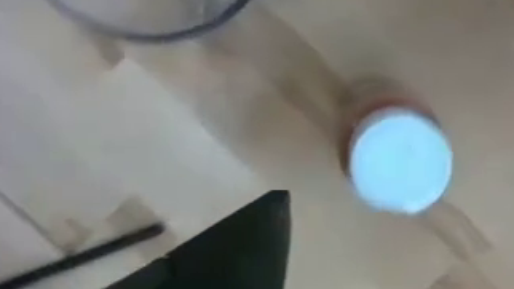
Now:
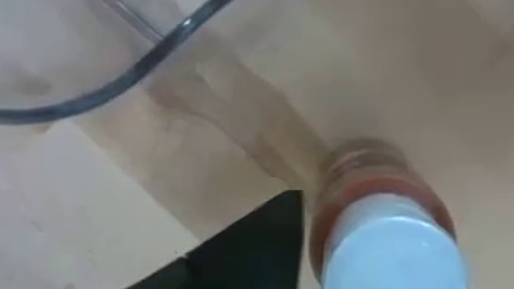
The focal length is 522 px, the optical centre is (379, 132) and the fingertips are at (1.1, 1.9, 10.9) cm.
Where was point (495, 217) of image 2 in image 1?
[483, 143]
